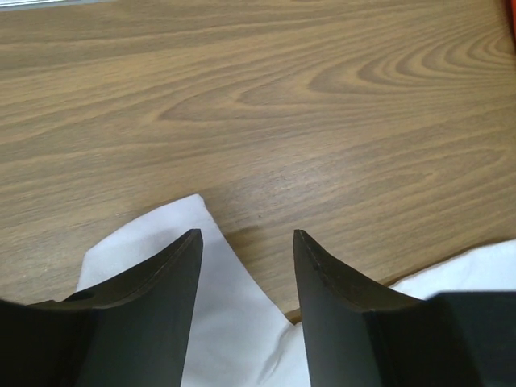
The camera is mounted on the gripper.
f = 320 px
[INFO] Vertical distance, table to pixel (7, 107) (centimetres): 0
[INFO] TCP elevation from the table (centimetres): 3
